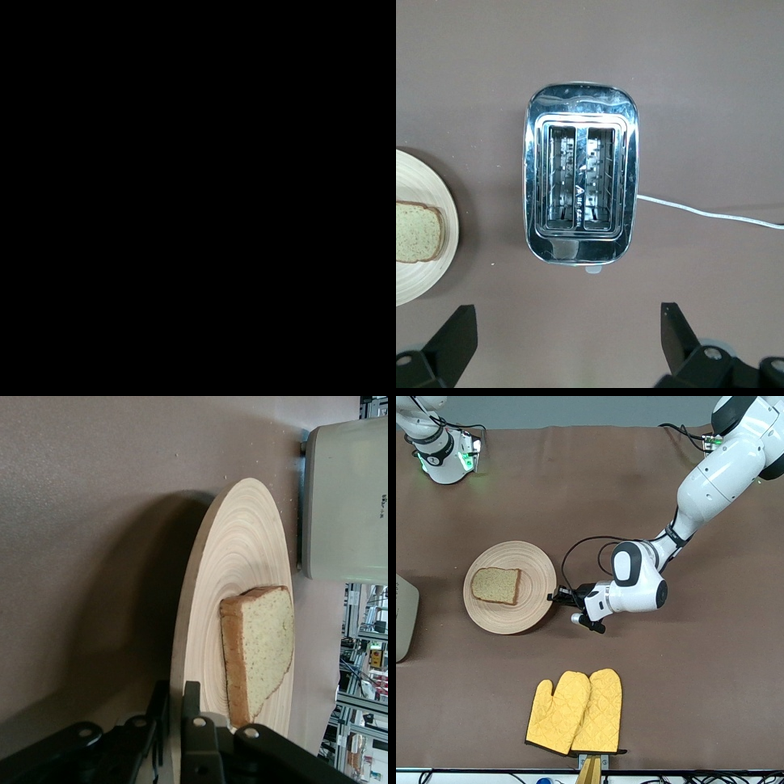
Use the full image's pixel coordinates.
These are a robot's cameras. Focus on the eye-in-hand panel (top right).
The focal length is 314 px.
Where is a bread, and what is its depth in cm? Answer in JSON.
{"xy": [400, 230], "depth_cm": 57.7}
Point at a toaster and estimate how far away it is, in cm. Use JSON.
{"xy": [580, 186], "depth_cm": 42.2}
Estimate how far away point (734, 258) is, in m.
0.63
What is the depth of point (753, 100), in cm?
58.4
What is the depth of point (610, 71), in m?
0.57
